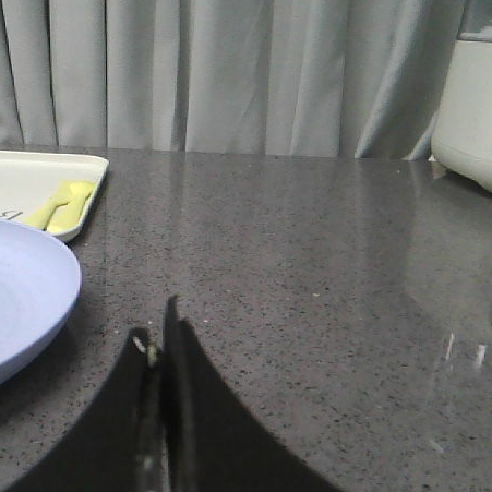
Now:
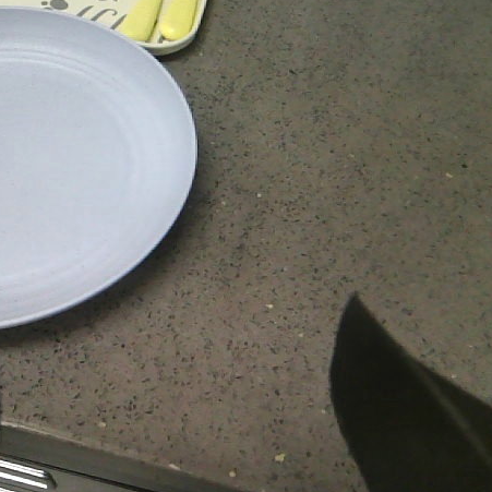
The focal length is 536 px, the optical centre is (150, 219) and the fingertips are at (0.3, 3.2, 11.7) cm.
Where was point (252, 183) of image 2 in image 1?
[142, 316]
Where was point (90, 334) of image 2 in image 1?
out of view
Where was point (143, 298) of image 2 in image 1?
[34, 412]
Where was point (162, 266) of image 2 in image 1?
[55, 384]
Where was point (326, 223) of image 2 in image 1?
[216, 335]
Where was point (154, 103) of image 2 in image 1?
[43, 263]
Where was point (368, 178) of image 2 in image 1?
[247, 303]
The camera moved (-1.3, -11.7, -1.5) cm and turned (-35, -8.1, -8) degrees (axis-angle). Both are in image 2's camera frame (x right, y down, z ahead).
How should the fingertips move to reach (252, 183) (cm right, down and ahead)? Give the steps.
Match in image 1: (142, 316)
Lens distortion: small
Without the rotation = (142, 316) rotated by (35, 8.1, 8) degrees = (233, -24)
Parallax in y = -24 - 183 = -207 px
Pixels from centre = -24 - 219 = -243 px
Depth = (focal length · move down - pixels from centre · move ahead) / parallax = (536 · (-11.7) - (-243) · (-1.5)) / (-207) = (-6271.2 - 364.5) / (-207) = -6635.7 / (-207) = 32.1 cm
Right of the camera = (x - centre x) · depth / focal length = (252 - 150) · 32.1 / 536 = 6.1 cm
Down from the camera = (y - centre y) · depth / focal length = (183 - 219) · 32.1 / 536 = -2.2 cm
Offset = (right, down, depth) - fingertips = (6.1, -2.2, 32.1) - (0.3, 3.2, 11.7) = (5.8, -5.4, 20.4) cm
Between the fingers? no
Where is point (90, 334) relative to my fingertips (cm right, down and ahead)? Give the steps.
Match in image 1: out of view, so can't triangulate
Depth ≈ 26.3 cm
Right of the camera = (x - centre x) · depth / focal length = (90 - 150) · 26.3 / 536 = -2.9 cm
Down from the camera = (y - centre y) · depth / focal length = (334 - 219) · 26.3 / 536 = 5.6 cm
Offset = (right, down, depth) - fingertips = (-2.9, 5.6, 26.3) - (0.3, 3.2, 11.7) = (-3.2, 2.4, 14.6) cm
Between the fingers? no
